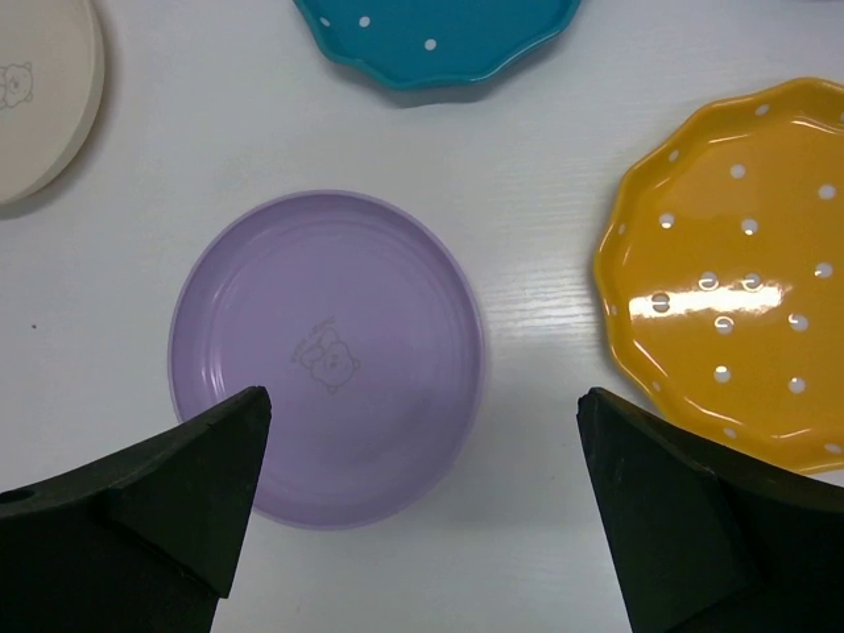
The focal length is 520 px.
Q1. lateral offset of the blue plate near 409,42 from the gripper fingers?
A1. left: 0.8 centimetres

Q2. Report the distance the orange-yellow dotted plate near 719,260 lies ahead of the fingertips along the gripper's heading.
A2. about 12.2 centimetres

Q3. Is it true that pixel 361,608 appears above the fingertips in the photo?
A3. no

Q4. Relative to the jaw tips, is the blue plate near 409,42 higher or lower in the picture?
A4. higher

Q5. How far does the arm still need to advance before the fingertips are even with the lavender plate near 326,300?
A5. about 14.3 centimetres

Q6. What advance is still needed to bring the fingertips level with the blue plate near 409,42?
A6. about 25.4 centimetres

